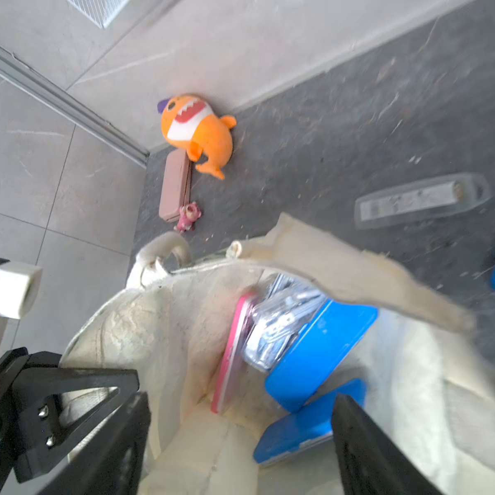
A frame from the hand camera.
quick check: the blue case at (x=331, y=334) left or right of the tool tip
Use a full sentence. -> The lateral correction needed for the blue case at (x=331, y=334) is to the right.
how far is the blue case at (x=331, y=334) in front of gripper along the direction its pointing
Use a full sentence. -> The along-axis distance from the fingertips to the blue case at (x=331, y=334) works out to 156 mm.
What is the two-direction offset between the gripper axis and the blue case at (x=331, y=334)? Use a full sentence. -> It's 86 mm right and 113 mm down in the gripper's frame.
